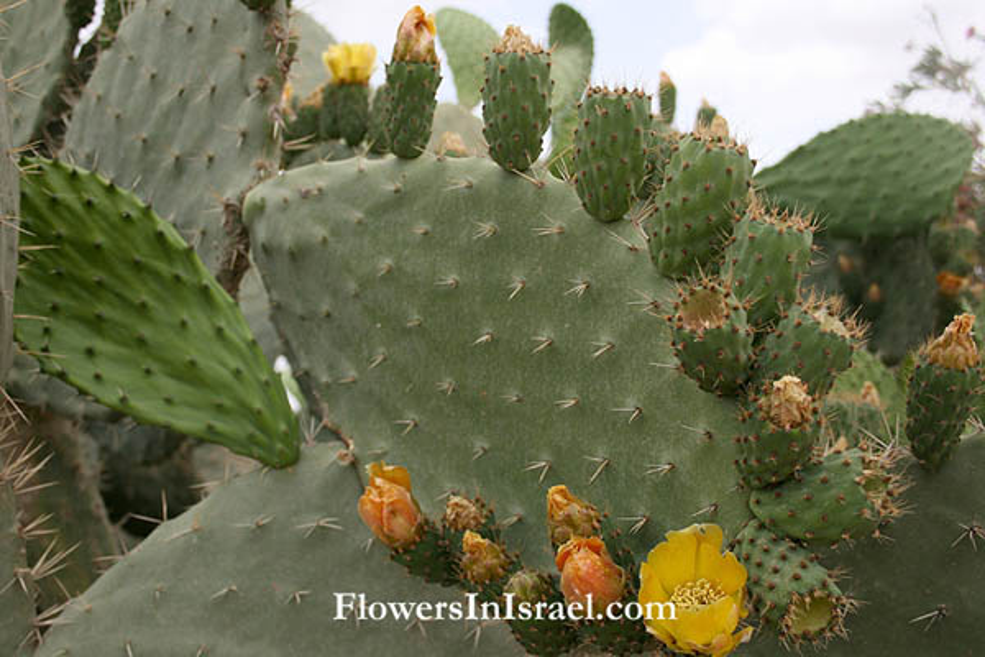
I'm wondering how far the cactus pad at pixel (140, 319) is from the cactus bud at pixel (391, 506). A rough figure will do. Say it as you would aloud. -> Twenty-two centimetres.
Is the cactus pad at pixel (140, 319) in excess of 60 centimetres from the lens? -> Yes.
For my depth test, please say which of the spot at (304, 503) and the new cactus growth at pixel (943, 393) is the farther object. -> The spot at (304, 503).
